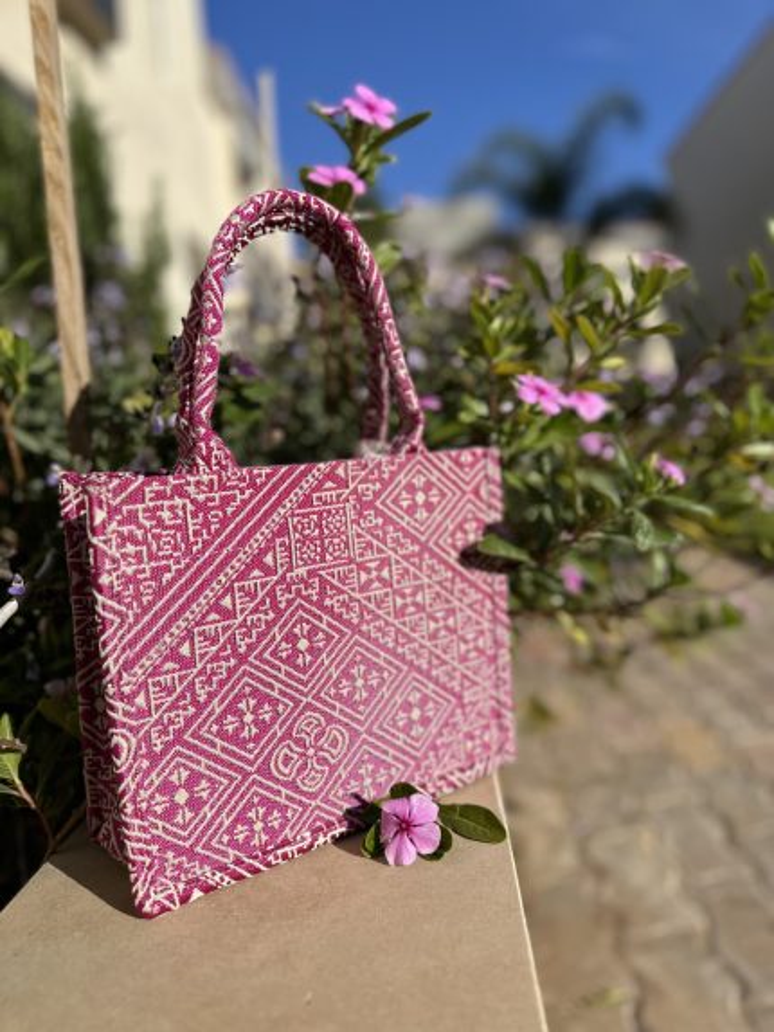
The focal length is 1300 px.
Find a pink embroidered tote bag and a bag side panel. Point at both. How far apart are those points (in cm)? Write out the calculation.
Pink embroidered tote bag: at (278, 613), depth ≈ 67.0 cm
Bag side panel: at (89, 676), depth ≈ 64.4 cm
Gap across the image ≈ 9.6 cm
Depth gap = 67.0 - 64.4 = 2.6 cm
Distance = sqrt(gap across the image^2 + depth gap^2) = sqrt(9.6^2 + 2.6^2) = 9.9 cm
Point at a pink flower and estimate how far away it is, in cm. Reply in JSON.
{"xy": [409, 829], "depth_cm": 69.0}
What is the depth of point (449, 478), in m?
0.745
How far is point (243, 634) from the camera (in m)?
0.659
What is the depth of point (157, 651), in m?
0.635
